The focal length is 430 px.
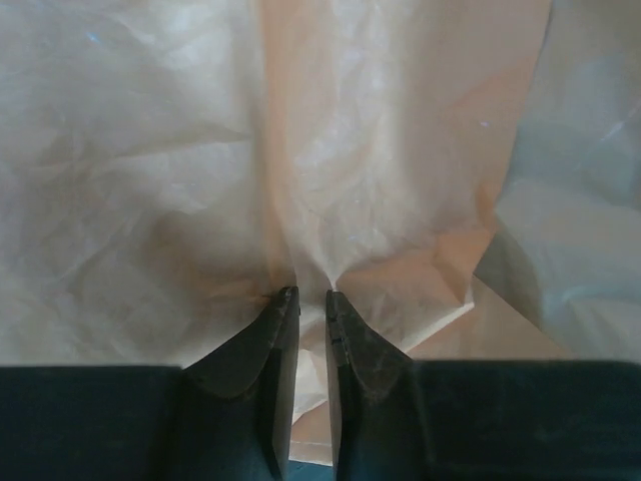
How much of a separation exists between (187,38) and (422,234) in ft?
0.33

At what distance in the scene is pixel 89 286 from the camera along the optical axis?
122 millimetres

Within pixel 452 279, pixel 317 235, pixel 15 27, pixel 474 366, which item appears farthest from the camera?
pixel 452 279

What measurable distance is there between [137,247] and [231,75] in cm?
5.3

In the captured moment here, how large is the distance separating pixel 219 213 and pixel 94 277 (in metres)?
0.04

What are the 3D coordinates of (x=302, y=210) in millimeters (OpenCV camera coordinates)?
(-6, -9, 137)

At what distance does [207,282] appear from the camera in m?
0.14

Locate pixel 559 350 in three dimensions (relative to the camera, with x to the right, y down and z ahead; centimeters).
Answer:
(10.5, 4.8, 18.9)

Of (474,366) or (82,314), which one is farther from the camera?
(82,314)

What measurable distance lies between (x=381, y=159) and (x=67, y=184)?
9.0 centimetres

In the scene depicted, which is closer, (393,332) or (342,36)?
(342,36)

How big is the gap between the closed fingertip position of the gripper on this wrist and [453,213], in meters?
0.06

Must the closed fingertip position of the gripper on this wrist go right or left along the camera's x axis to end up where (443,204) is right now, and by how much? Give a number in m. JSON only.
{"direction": "right", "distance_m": 0.049}

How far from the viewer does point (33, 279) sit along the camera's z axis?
117mm

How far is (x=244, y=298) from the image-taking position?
146 mm

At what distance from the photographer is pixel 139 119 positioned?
10.5 cm

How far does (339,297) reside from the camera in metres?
0.13

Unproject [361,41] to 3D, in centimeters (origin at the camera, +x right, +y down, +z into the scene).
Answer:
(1.1, -5.4, 11.6)

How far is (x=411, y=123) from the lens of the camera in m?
0.14

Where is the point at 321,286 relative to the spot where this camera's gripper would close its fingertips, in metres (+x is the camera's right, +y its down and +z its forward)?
(0.005, -0.003, 0.004)

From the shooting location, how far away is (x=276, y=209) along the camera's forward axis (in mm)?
133

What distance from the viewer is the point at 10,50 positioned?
0.09m

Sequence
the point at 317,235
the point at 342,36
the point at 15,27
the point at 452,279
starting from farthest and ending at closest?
the point at 452,279, the point at 317,235, the point at 342,36, the point at 15,27

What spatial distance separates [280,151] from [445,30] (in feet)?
0.19

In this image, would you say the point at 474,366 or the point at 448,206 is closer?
the point at 474,366

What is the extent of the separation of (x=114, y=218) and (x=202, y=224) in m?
0.02
